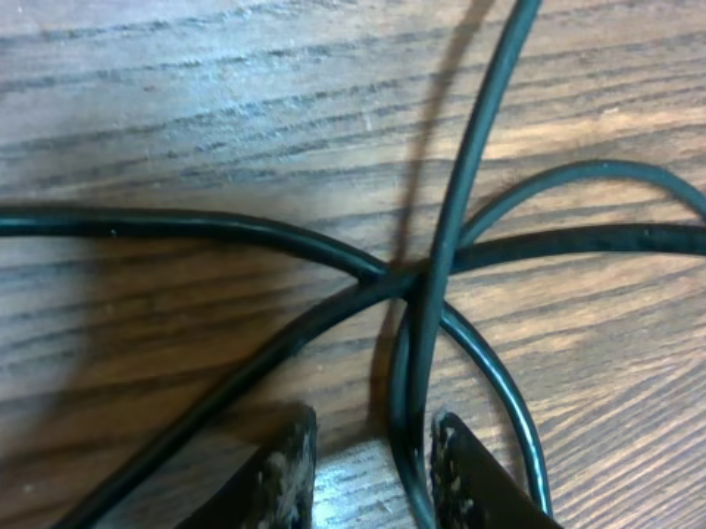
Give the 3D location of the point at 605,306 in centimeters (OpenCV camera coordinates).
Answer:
(6.5, 1.1, 11.9)

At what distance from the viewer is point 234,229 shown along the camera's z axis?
88 mm

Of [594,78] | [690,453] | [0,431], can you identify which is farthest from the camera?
[690,453]

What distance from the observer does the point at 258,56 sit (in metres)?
0.087

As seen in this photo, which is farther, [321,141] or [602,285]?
[602,285]

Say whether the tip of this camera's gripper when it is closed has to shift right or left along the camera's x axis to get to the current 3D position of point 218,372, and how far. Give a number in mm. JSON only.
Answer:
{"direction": "left", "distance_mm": 30}

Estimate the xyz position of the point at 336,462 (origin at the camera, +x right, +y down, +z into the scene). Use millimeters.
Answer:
(-3, 42, 101)

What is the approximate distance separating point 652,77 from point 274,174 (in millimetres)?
98

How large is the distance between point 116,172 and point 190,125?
15 millimetres

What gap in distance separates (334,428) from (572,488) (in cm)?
7.1

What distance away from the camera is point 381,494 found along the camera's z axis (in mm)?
105

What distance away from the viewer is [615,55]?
11.1 centimetres

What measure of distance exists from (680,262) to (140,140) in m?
0.134

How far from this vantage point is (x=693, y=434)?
0.135 m

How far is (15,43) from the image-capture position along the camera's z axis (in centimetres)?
7.6

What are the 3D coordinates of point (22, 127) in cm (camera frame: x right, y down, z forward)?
(-5.2, -2.2, 7.8)

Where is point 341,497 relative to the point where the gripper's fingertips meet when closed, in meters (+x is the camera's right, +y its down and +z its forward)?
(-0.007, 0.016, 0.007)

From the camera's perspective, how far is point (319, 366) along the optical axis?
9.7 centimetres

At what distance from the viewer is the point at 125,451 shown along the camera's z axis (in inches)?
3.46

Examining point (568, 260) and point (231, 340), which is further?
point (568, 260)

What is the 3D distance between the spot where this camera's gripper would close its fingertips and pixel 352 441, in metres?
0.009

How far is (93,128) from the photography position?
8.1 cm

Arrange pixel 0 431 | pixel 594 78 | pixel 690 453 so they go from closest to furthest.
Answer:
pixel 0 431
pixel 594 78
pixel 690 453

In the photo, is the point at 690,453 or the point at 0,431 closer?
the point at 0,431

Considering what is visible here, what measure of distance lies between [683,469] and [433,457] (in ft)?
0.294

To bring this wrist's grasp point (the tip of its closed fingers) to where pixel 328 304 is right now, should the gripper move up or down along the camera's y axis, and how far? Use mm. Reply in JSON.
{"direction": "up", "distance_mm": 26}

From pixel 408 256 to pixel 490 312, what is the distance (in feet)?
0.082
